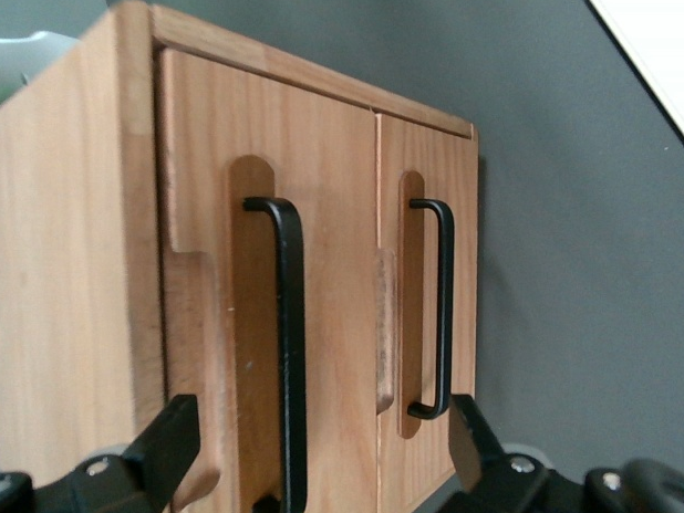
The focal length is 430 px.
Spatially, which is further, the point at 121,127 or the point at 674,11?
the point at 674,11

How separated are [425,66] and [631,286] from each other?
0.291m

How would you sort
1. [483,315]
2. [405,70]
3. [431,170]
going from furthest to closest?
[405,70], [483,315], [431,170]

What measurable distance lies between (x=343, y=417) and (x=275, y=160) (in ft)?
0.537

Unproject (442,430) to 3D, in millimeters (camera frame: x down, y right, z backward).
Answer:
(151, 87, -367)

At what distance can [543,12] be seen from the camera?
36.8 centimetres

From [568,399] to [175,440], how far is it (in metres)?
0.364

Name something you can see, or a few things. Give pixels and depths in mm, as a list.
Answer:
- bottom drawer (424, 167): 338 mm

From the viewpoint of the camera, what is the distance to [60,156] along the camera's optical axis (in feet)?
0.720

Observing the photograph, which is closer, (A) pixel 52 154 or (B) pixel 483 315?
(A) pixel 52 154

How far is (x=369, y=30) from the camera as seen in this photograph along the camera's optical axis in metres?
0.494

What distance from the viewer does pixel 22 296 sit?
0.282m

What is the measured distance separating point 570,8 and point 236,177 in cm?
33.1

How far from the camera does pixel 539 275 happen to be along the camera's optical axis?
0.387 meters

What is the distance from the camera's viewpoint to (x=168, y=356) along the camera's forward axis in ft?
0.627

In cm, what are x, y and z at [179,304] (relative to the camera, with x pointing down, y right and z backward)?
(2.2, -7.4, -19.4)

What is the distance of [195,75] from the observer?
7.70 inches

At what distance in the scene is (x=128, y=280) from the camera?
17.9 cm
